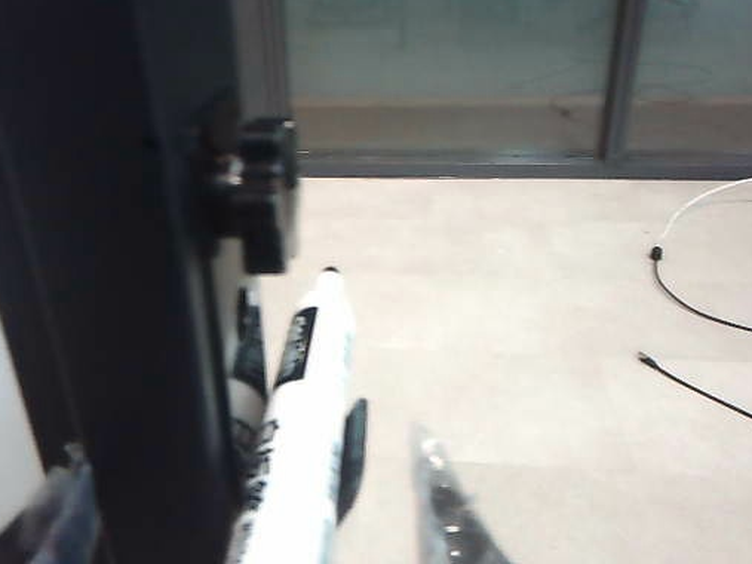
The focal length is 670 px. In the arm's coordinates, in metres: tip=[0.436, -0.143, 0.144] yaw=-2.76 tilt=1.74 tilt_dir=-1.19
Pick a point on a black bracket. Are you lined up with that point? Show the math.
Black bracket: pixel (258, 186)
Going straight down, the gripper lands at: (257, 509)
Gap right in the picture ≈ 0.003 m
Gap up in the picture ≈ 0.007 m
Picture right, in the arm's axes = (cos(yaw), sin(yaw)) = (cos(-2.76), sin(-2.76)) = (-0.928, -0.372)
Picture up, in the arm's axes = (-sin(yaw), cos(yaw)) = (0.372, -0.928)
Move = gap right × picture right + gap up × picture up = 0.003 × (-0.928, -0.372) + 0.007 × (0.372, -0.928) = (0.000, -0.008) m
Target = tip + move = (0.436, -0.143) + (0.000, -0.008) = (0.436, -0.151) m
Length of the move = √(0.000² + (-0.008)²) = 0.008 m
Lined up (within 0.02 m)? 0.008 < 0.02, so yes
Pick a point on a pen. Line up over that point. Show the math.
Pen: pixel (297, 444)
Going straight down, the gripper lands at: (257, 509)
Gap right in the picture ≈ 0.006 m
Gap up in the picture ≈ 0.014 m
Picture right, in the arm's axes = (cos(yaw), sin(yaw)) = (cos(-2.76), sin(-2.76)) = (-0.928, -0.372)
Picture up, in the arm's axes = (-sin(yaw), cos(yaw)) = (0.372, -0.928)
Move = gap right × picture right + gap up × picture up = 0.006 × (-0.928, -0.372) + 0.014 × (0.372, -0.928) = (0.000, -0.015) m
Target = tip + move = (0.436, -0.143) + (0.000, -0.015) = (0.436, -0.158) m
Length of the move = √(0.000² + (-0.015)²) = 0.015 m
Already lined up (within 0.02 m)? 0.015 < 0.02, so yes
